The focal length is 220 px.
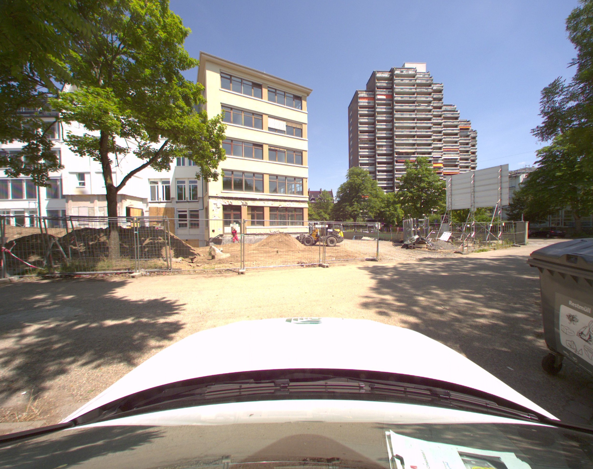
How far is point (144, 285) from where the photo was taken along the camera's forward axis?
6.39m

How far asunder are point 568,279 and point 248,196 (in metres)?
27.5

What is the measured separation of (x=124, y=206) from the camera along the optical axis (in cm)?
2769

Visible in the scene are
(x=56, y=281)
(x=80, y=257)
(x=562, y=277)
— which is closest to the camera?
(x=562, y=277)

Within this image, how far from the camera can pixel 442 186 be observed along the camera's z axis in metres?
27.0

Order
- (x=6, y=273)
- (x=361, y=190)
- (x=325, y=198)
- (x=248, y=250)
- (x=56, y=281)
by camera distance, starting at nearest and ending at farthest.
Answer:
(x=56, y=281), (x=6, y=273), (x=248, y=250), (x=361, y=190), (x=325, y=198)

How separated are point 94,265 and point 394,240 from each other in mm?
25369

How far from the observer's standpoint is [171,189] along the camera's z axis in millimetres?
30552

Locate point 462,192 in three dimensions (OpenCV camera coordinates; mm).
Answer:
(16064, -3974, 22081)

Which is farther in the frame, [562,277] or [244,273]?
[244,273]

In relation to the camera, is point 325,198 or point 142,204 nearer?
point 142,204

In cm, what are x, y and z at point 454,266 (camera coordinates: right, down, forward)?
(661, 139, 950)

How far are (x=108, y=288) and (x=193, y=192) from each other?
35230 millimetres

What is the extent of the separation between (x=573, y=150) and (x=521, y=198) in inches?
1650

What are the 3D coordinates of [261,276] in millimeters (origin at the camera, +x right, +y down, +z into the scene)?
(-1358, 1498, 7683)

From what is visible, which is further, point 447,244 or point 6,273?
point 447,244

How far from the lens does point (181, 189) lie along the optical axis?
30783 millimetres

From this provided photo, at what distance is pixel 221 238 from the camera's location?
26.2 metres

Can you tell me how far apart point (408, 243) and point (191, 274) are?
16323mm

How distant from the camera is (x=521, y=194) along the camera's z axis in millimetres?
36029

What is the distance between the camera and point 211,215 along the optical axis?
25584mm

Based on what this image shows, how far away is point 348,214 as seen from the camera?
1645 inches

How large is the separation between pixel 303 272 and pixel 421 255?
906cm
